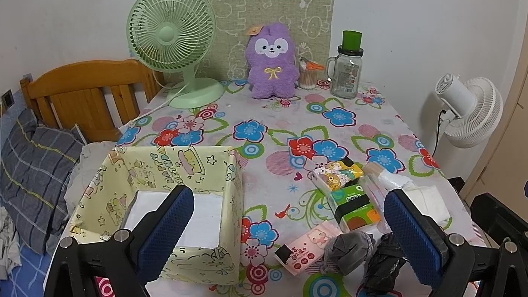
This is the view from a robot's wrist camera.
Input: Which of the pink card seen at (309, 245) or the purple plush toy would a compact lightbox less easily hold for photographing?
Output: The purple plush toy.
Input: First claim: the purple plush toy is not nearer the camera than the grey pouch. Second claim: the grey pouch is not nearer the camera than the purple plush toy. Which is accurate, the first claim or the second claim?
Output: The first claim.
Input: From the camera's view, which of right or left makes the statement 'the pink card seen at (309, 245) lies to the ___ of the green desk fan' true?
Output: Right.
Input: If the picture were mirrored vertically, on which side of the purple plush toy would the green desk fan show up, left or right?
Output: Left.
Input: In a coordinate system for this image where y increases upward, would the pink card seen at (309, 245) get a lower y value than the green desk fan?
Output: Yes.
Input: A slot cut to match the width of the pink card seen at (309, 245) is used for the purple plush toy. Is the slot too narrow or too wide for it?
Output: Too narrow.
